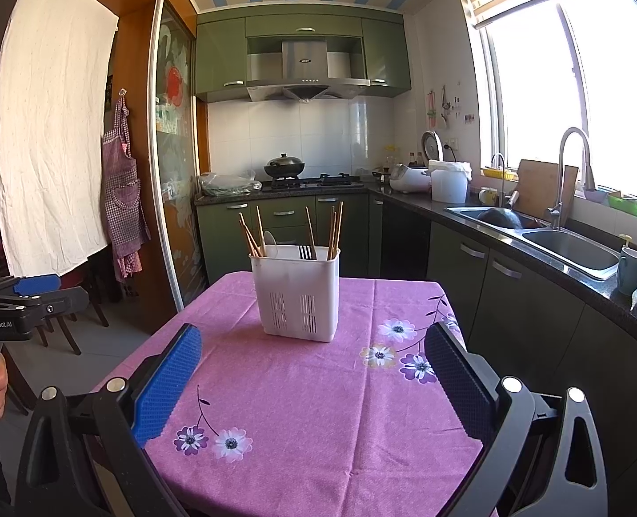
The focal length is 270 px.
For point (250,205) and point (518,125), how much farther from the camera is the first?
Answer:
Depth difference is 74 cm.
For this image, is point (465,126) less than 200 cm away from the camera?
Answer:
yes
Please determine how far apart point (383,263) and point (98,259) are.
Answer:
Approximately 236 cm.
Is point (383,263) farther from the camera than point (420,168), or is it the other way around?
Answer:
Looks like point (383,263).
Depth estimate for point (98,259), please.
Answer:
It's about 182 cm away.
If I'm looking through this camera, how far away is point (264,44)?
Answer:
171 cm from the camera.
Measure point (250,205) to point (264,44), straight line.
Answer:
The distance is about 140 cm.
